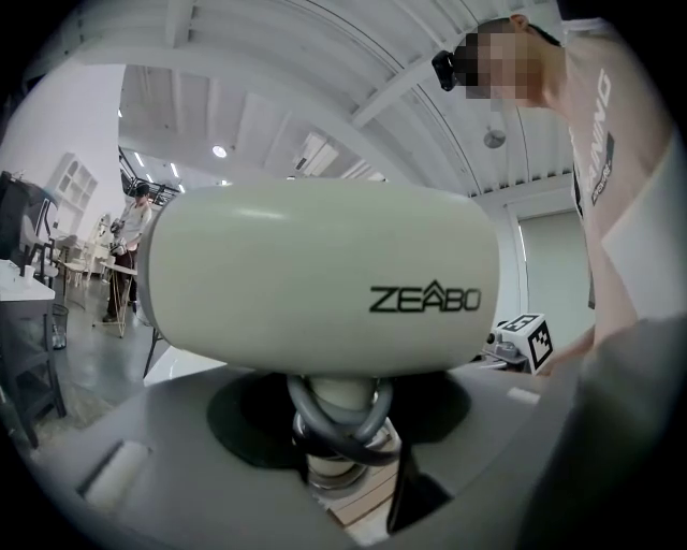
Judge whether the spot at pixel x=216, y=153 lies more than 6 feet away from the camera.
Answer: yep
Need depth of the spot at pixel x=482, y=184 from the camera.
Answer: The depth is 5.6 feet.
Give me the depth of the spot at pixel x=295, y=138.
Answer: Approximately 14.5 feet.
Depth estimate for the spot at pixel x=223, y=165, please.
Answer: Depth: 16.5 feet.
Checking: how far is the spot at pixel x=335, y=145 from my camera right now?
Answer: About 14.3 feet from the camera.
